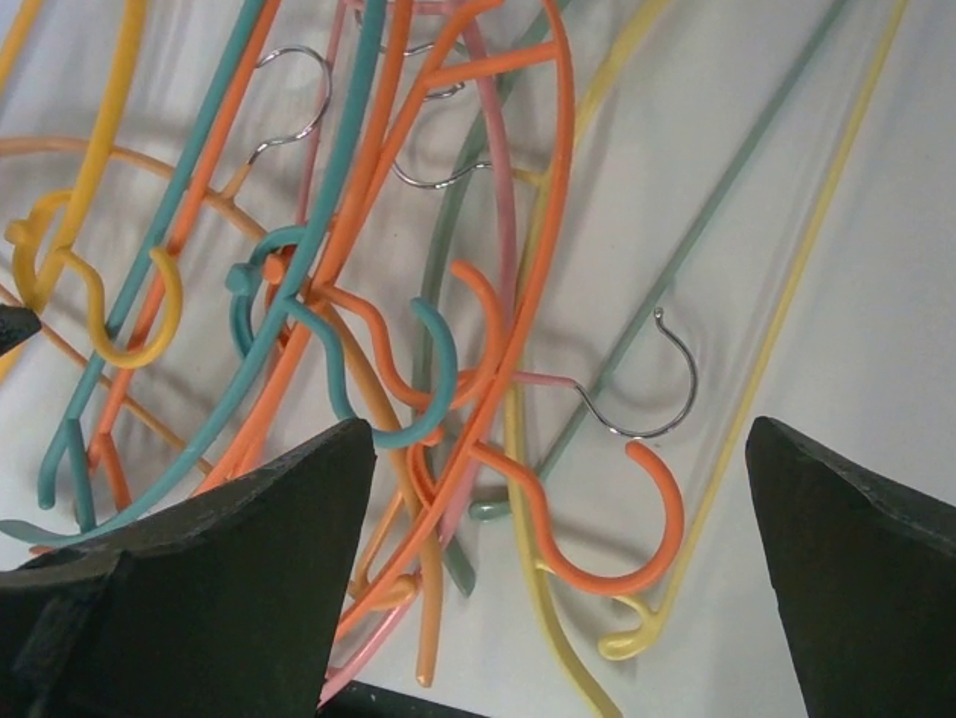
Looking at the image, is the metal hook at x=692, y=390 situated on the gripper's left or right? That's right.
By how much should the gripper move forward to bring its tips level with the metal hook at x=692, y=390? That'd be 8.4 centimetres.
